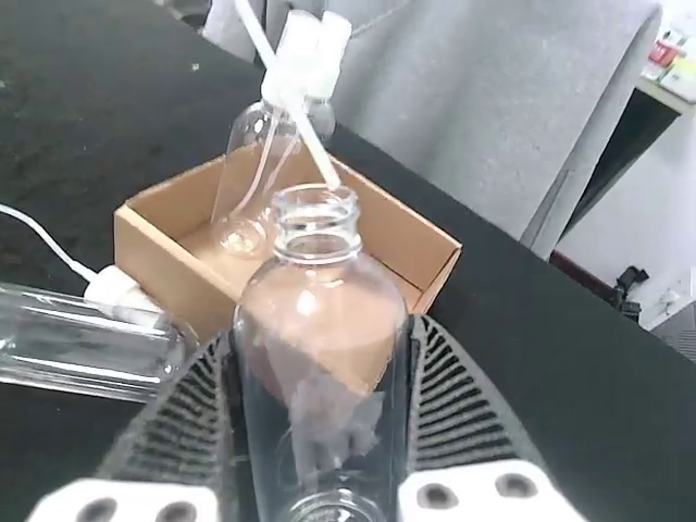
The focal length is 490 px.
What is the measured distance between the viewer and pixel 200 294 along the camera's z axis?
240 mm

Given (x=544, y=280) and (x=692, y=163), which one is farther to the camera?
(x=692, y=163)

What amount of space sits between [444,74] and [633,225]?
1.04m

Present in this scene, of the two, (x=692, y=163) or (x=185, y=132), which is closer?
(x=185, y=132)

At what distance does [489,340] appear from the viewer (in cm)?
33.6

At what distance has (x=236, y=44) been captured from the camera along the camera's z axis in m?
0.56

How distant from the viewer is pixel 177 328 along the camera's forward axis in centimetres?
25.2

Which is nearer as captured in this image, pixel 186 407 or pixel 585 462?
pixel 186 407

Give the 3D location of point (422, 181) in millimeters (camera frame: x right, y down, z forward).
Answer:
(72, -66, 442)

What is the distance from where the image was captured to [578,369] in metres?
0.35

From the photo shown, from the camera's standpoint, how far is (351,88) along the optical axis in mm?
604

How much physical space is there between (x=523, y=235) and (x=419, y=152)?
172mm

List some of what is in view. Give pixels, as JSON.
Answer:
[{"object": "open bottle", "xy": [315, 234]}]

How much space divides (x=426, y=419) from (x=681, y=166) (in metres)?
1.44

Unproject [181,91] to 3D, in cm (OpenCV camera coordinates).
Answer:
(-13.6, -13.8, 42.0)

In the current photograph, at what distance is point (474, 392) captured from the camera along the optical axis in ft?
0.32

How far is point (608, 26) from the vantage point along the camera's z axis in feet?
1.62

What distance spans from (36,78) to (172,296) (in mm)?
241
